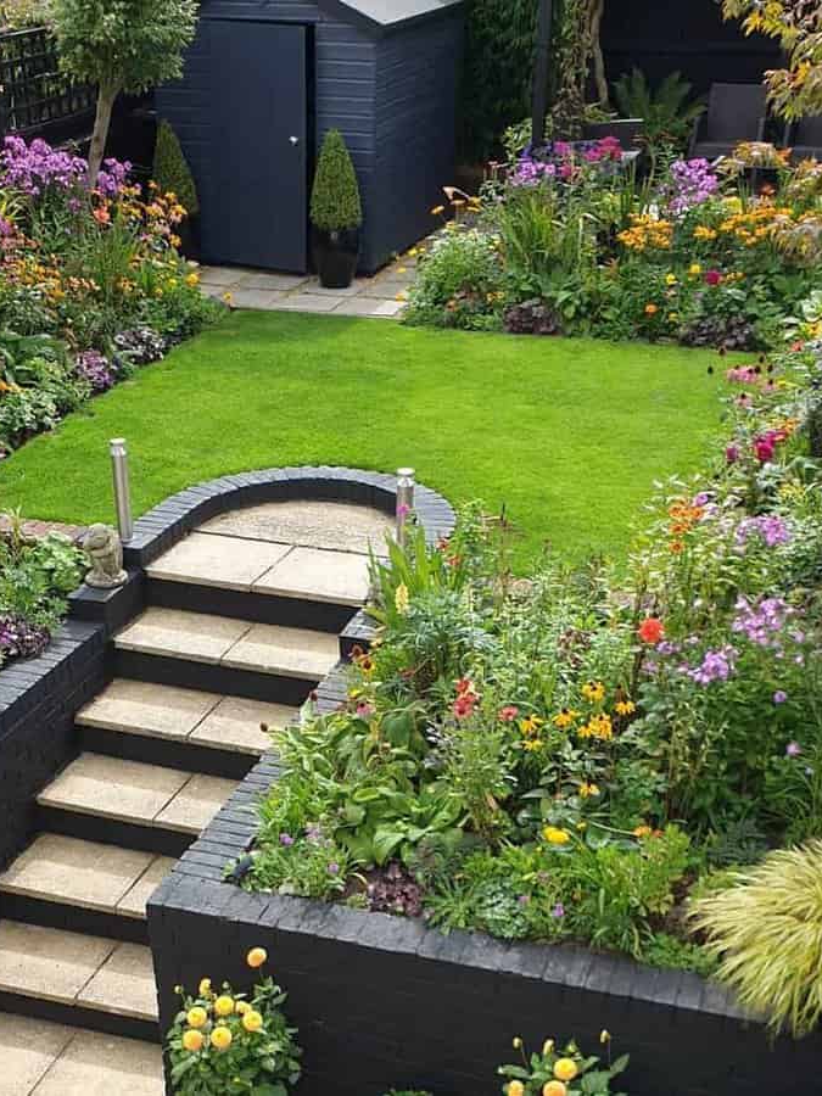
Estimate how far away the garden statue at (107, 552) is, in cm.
612.1
